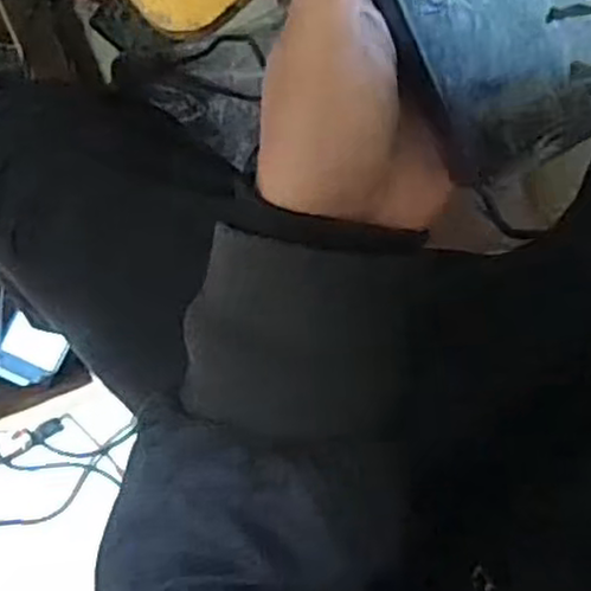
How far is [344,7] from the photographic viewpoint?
0.811ft

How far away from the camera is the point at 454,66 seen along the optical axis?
0.290 metres

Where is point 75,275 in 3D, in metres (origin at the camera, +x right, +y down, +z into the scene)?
(-0.124, -0.013, 0.456)

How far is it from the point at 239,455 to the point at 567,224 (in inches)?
6.03

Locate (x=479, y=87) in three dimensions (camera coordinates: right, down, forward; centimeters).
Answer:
(6.6, -7.7, 29.5)

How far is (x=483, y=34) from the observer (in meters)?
0.291

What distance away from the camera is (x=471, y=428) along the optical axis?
0.334 meters

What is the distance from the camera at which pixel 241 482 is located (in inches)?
11.25

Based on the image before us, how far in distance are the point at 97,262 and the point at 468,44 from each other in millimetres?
247

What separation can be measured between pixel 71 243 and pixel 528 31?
0.884 ft

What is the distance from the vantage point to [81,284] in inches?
18.01

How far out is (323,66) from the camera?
25.2 cm

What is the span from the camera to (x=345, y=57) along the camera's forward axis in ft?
0.831

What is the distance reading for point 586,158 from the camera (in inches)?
12.23

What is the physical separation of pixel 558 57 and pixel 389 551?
193 millimetres

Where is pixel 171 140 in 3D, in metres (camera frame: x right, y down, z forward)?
(-0.078, -0.098, 0.501)
